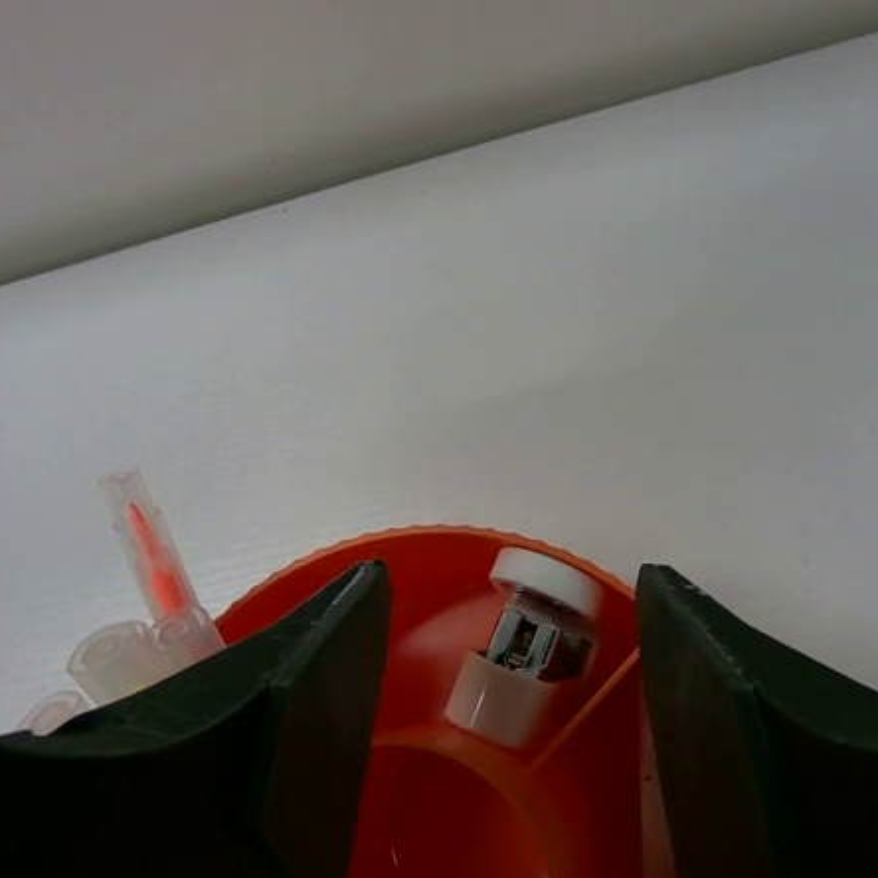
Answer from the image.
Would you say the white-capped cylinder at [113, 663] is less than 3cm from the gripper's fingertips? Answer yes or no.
no
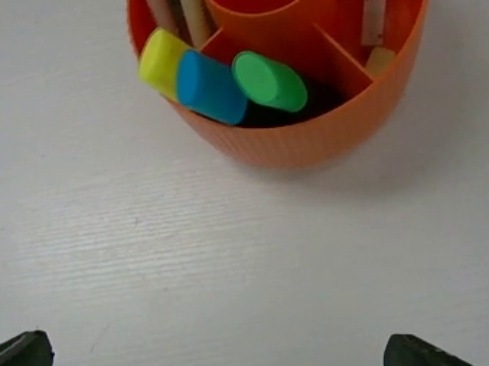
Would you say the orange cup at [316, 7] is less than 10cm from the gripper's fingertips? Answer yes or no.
no
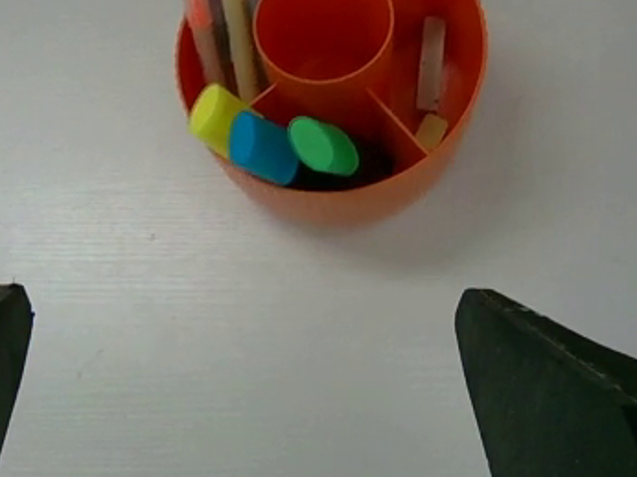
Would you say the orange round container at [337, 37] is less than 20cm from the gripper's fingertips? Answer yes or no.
no
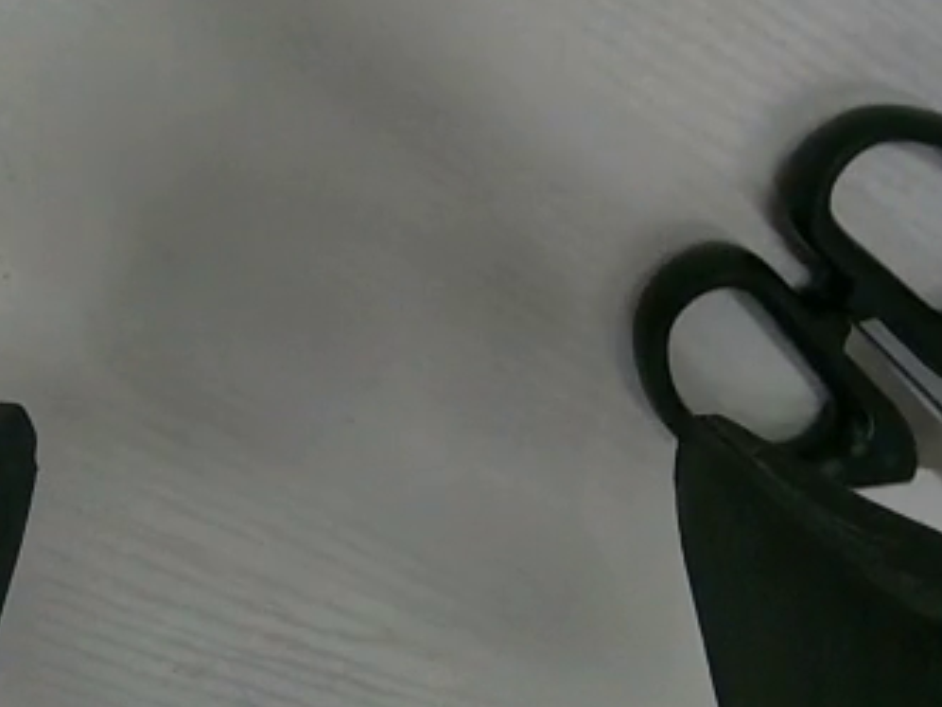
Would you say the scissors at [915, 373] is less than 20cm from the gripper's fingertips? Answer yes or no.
yes
